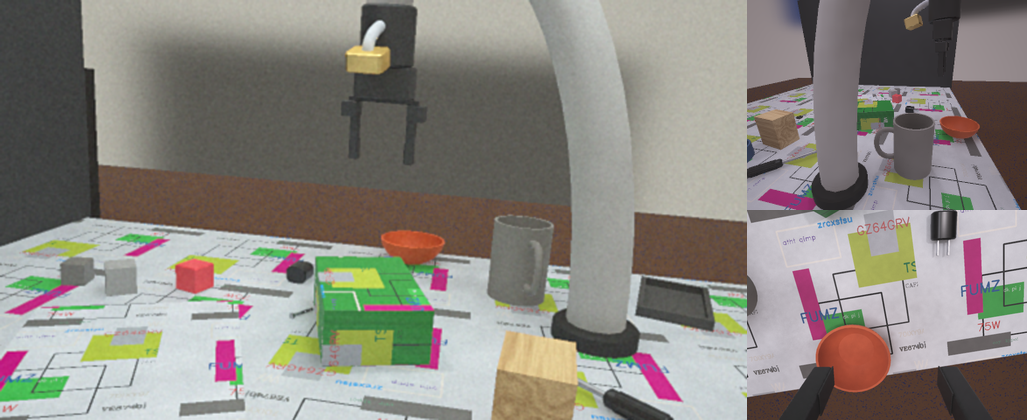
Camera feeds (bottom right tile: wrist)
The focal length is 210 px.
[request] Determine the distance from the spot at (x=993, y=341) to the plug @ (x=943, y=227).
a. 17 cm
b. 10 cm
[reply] a.
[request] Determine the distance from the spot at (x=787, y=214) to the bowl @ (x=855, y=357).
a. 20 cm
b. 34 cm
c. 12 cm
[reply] a.
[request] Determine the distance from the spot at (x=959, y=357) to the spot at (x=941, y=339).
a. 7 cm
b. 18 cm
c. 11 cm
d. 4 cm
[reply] d.
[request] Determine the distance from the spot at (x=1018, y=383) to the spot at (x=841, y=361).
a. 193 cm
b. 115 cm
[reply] b.
